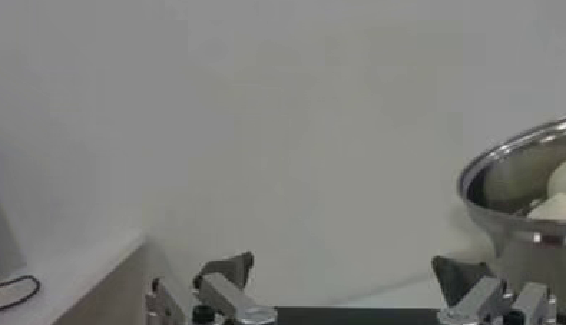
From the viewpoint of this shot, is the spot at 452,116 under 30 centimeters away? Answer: No.
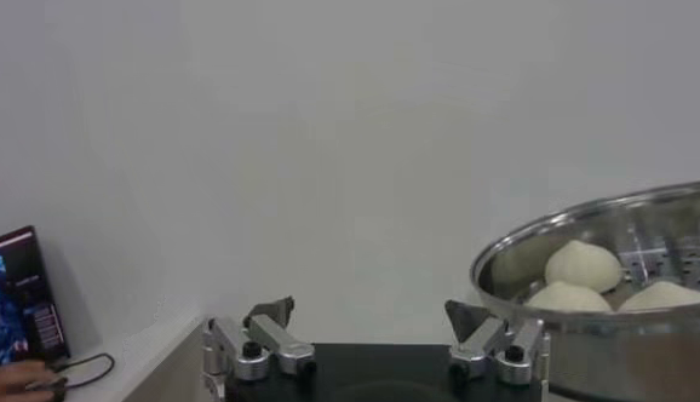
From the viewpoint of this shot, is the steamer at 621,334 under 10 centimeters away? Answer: No.
